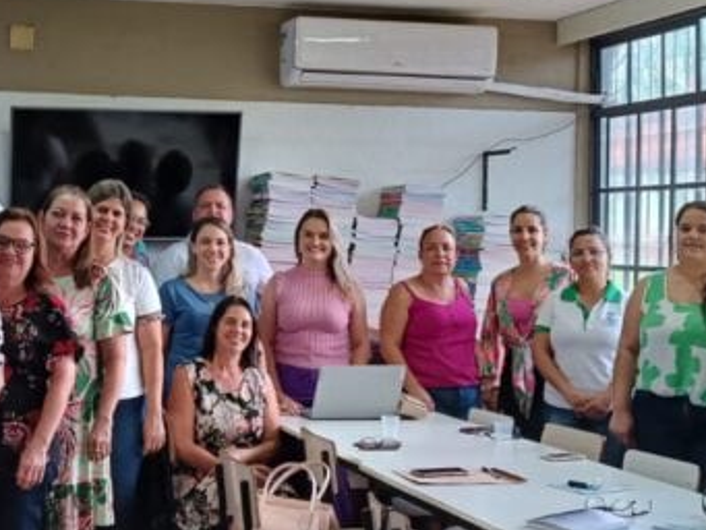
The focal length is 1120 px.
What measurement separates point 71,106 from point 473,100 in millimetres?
2638

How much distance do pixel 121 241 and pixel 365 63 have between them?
3.04 metres

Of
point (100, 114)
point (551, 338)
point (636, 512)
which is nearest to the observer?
point (636, 512)

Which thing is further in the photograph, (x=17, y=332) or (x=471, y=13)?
(x=471, y=13)

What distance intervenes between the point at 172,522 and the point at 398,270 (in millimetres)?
3153

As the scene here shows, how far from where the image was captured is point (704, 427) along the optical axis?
451 cm

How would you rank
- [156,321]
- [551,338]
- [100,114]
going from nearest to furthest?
[156,321] → [551,338] → [100,114]

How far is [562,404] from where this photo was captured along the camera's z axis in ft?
16.3

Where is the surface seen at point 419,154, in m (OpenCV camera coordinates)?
(0.41, -0.71, 7.31)

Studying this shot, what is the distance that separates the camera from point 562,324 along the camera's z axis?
495 centimetres

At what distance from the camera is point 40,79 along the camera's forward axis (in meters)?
6.37

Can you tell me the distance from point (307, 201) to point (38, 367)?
367 cm

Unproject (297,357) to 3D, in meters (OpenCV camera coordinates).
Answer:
(-0.24, 0.39, 4.82)

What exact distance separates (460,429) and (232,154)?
9.14 feet

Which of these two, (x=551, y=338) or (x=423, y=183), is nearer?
(x=551, y=338)

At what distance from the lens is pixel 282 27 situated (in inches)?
271

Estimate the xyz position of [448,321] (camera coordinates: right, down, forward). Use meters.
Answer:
(0.41, 0.25, 5.08)

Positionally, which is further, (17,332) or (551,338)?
(551,338)

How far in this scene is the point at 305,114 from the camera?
6.99 metres

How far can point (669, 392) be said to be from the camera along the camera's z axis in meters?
4.49

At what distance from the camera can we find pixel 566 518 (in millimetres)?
3103

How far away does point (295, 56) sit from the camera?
6690 mm

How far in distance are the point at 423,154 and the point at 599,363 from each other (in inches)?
107
